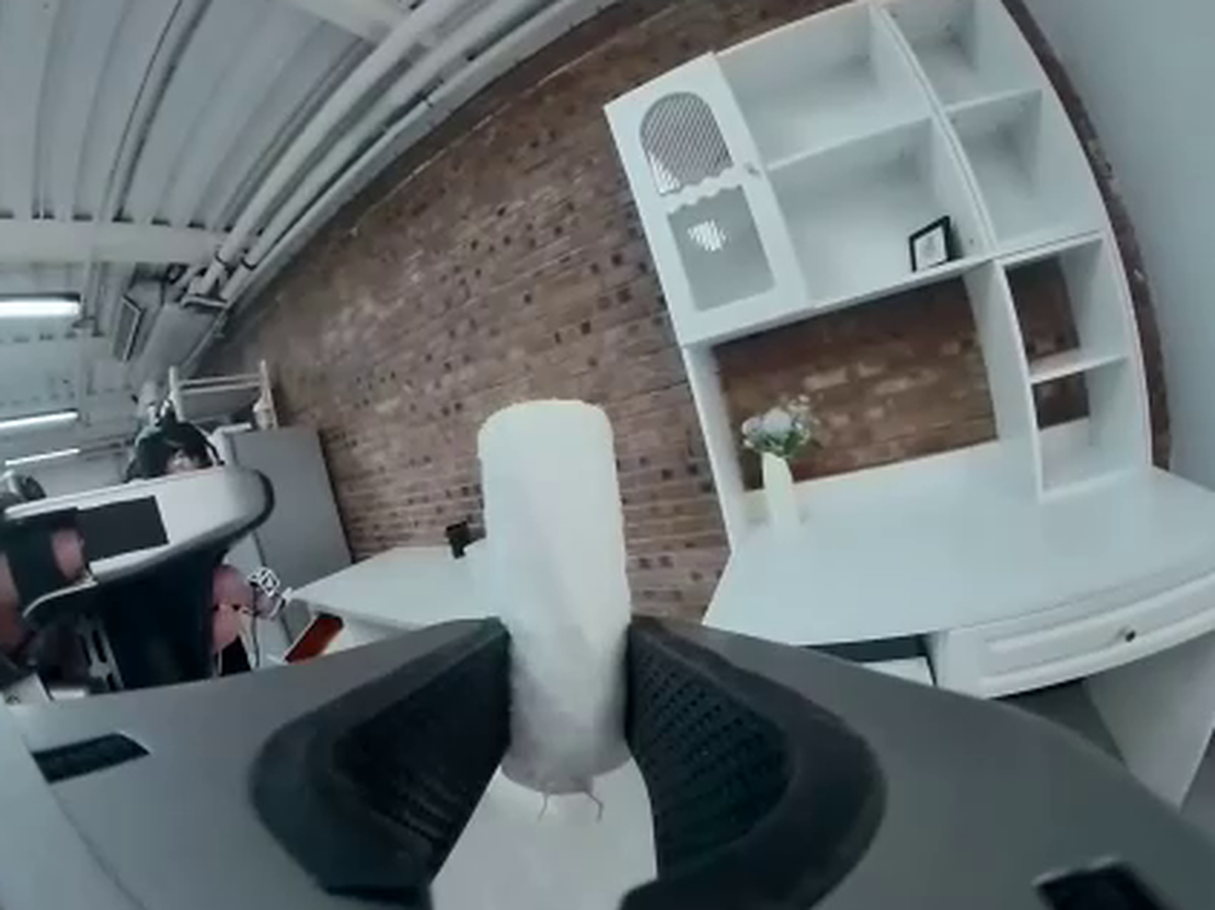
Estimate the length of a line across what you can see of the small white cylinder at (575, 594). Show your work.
Actual size ≈ 3.3 cm
Edge pixels: (495, 602), (627, 590)
Size in the image = √((627 − 495)² + (602 − 590)²) = 133 px
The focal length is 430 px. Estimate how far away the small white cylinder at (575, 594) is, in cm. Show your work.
Distance from the camera = focal length × actual size / size in the image = 430 × 3.3 / 133 = 10.7 cm
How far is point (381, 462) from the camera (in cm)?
200.8
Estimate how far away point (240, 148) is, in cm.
169.4
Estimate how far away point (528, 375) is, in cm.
154.3
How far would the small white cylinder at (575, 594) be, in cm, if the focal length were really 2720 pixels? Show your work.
Distance from the camera = focal length × actual size / size in the image = 2720 × 3.3 / 133 = 67.5 cm
